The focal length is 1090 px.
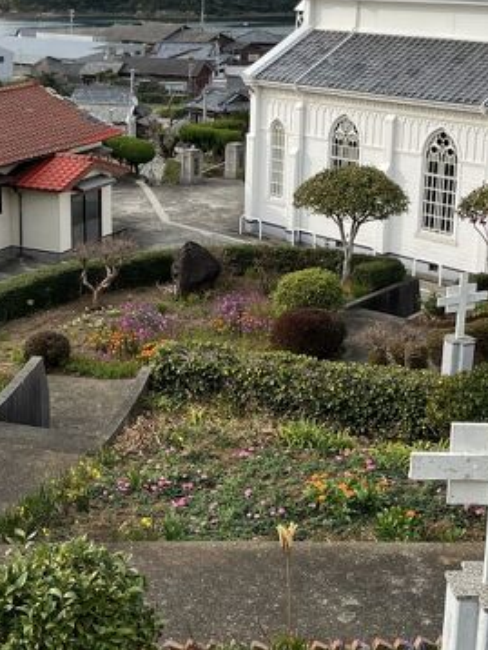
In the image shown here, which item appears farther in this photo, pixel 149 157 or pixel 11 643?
pixel 149 157

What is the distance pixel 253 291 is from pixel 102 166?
22.5 feet

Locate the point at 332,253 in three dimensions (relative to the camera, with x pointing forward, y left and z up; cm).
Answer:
(2651, -210, 174)

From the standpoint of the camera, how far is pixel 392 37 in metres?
30.2

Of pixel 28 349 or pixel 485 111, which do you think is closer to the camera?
pixel 28 349

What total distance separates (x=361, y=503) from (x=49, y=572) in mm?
5939

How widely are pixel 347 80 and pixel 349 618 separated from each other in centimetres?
2160

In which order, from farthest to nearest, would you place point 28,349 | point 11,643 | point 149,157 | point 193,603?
point 149,157 > point 28,349 > point 193,603 > point 11,643

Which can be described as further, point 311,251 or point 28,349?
point 311,251

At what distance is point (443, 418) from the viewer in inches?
498

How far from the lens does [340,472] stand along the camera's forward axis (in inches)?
482

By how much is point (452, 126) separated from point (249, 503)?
17279mm

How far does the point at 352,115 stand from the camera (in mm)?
28629

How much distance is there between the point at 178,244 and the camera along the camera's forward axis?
29781 millimetres

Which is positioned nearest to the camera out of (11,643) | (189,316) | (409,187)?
(11,643)

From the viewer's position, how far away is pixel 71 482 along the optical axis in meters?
11.7

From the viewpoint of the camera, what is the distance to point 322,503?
11.4 meters

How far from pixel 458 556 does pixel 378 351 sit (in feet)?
30.1

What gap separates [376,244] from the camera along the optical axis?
2853 centimetres

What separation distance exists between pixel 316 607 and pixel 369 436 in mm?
5668

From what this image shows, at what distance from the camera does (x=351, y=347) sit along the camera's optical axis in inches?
813

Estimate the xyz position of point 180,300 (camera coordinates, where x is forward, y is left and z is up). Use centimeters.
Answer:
(2403, 140, 55)

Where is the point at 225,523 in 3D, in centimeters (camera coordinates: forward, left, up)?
(1099, 20, -193)
